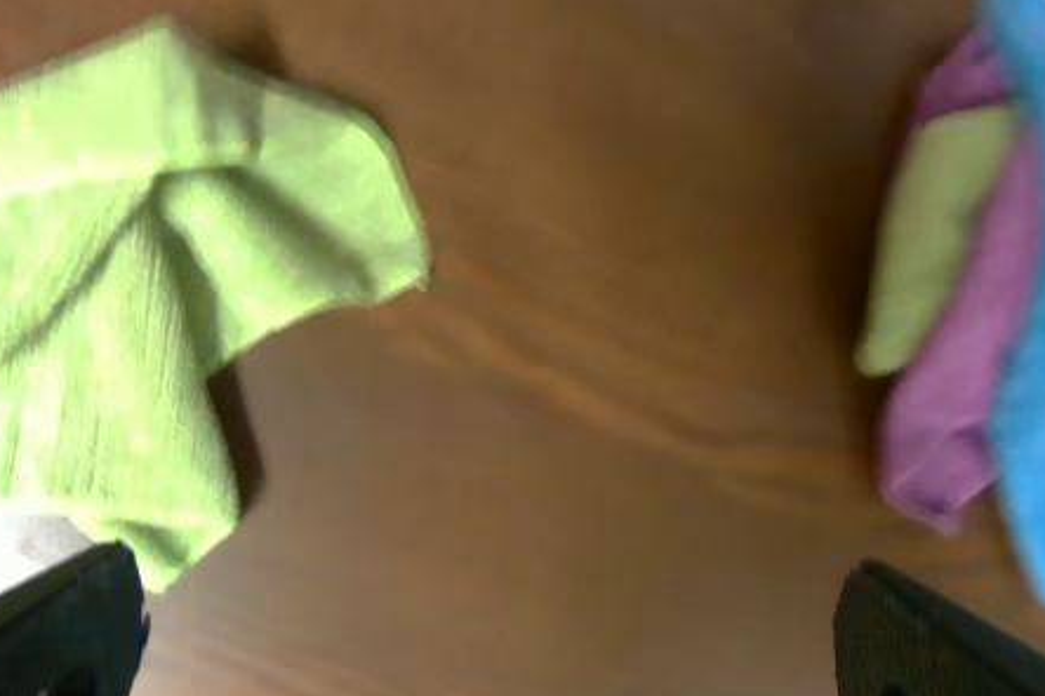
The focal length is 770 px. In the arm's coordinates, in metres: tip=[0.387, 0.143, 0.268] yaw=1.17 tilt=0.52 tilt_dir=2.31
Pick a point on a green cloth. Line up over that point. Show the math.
Green cloth: pixel (144, 205)
Spot straight below the gripper: (351, 432)
Offset right in the image ≈ -0.093 m
Offset up in the image ≈ 0.103 m
Image right, in the arm's axes = (cos(yaw), sin(yaw)) = (cos(1.17), sin(1.17)) = (0.390, 0.921)
Image up, in the arm's axes = (-sin(yaw), cos(yaw)) = (-0.921, 0.390)
Move = offset right * image right + offset up * image up = -0.093 * (0.390, 0.921) + 0.103 * (-0.921, 0.390) = (-0.131, -0.045) m
New position = tip + move = (0.387, 0.143) + (-0.131, -0.045) = (0.256, 0.098) m
Distance to move = sqrt((-0.131)^2 + (-0.045)^2) = 0.139 m
Lined up already (within 0.02 m)? 0.139 >= 0.02, so no
